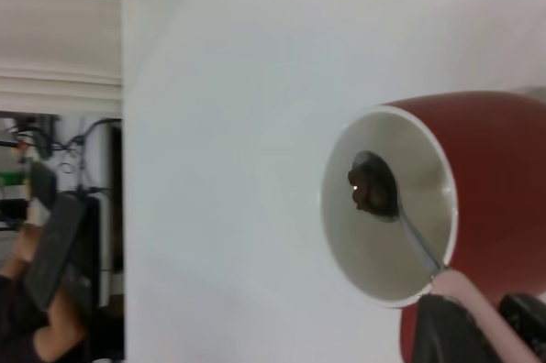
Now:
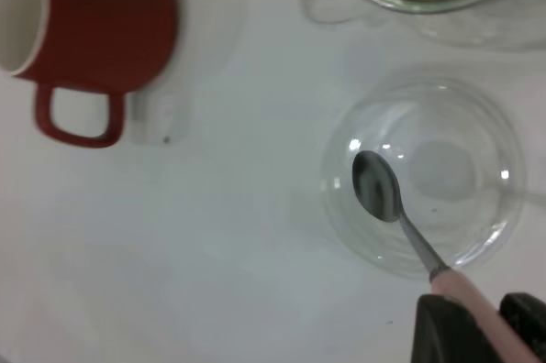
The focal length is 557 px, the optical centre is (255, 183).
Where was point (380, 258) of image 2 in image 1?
out of view
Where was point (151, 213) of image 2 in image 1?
out of view
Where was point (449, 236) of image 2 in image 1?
out of view
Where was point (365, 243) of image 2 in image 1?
out of view
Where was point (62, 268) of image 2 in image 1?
out of view
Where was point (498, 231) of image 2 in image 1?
out of view
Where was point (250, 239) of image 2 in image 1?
out of view
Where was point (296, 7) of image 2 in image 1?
out of view
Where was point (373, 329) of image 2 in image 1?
out of view
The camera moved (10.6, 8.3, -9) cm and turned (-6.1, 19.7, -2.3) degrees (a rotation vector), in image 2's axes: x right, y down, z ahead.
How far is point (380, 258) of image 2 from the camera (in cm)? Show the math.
In image 1: out of view, so can't triangulate
Depth by eye ≈ 26.7 cm
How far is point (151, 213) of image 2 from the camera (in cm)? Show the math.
In image 1: out of view, so can't triangulate
Depth by eye ≈ 37.8 cm
